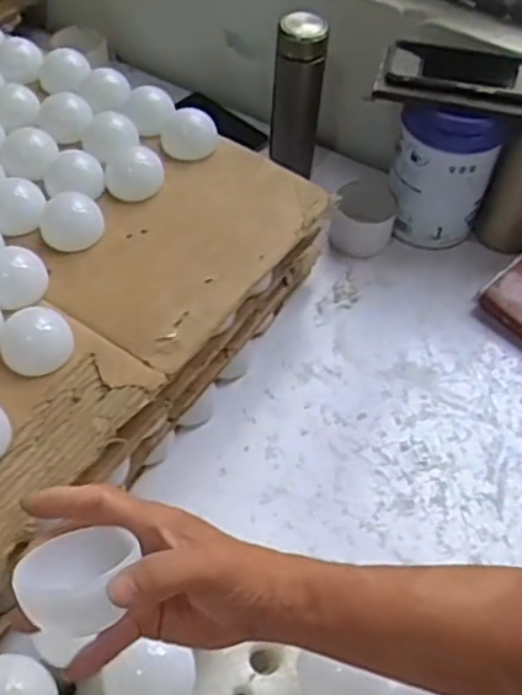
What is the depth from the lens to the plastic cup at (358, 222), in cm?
94.4
